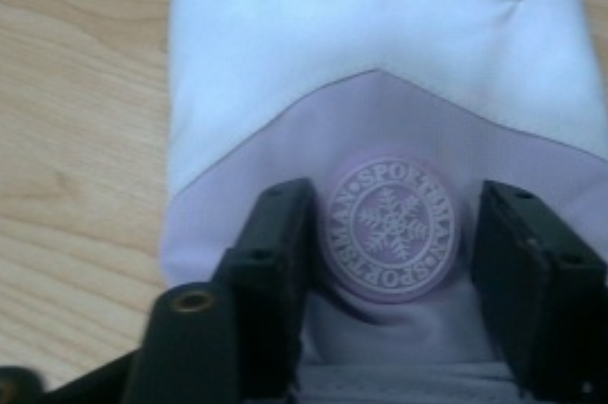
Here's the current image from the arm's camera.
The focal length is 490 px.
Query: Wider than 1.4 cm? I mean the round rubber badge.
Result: yep
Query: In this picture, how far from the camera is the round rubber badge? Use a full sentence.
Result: The distance from the camera to the round rubber badge is 9.6 cm.
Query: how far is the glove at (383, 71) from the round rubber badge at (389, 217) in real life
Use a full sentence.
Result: In the real scene, the round rubber badge at (389, 217) and the glove at (383, 71) are separated by 3.5 cm, point to point.
